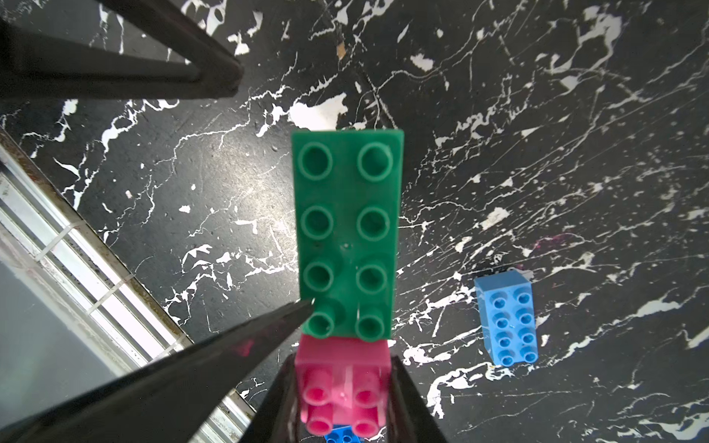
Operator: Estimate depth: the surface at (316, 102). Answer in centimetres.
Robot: 17.4 centimetres.
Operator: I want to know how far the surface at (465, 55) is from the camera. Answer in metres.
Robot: 0.162 metres.
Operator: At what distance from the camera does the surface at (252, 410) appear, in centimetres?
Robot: 26.1 centimetres.
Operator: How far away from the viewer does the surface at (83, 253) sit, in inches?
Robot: 8.7 inches.
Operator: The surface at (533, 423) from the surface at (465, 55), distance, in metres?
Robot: 0.301 metres.
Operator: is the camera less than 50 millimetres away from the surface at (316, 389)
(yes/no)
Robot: No.
